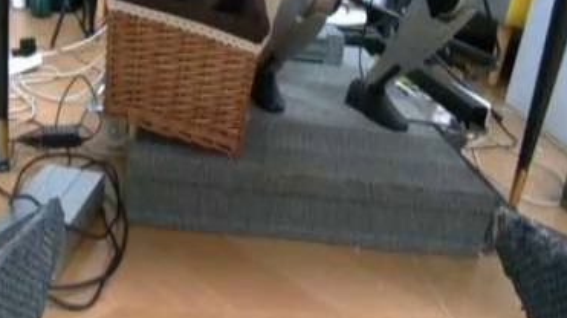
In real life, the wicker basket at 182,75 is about 284 mm long.
